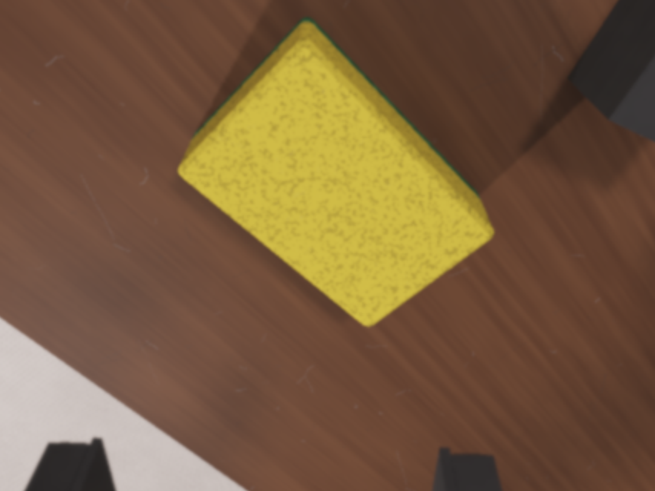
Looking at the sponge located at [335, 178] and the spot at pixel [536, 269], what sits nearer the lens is the sponge located at [335, 178].
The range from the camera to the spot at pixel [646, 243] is 0.270 m.
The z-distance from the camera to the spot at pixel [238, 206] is 0.224 m.
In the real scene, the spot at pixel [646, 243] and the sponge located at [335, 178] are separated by 0.145 m, point to point.
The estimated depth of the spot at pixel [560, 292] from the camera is 0.284 m.
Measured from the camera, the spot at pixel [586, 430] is 0.332 m away.
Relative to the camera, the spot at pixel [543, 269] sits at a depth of 0.277 m.
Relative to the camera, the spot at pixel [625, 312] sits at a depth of 0.290 m.
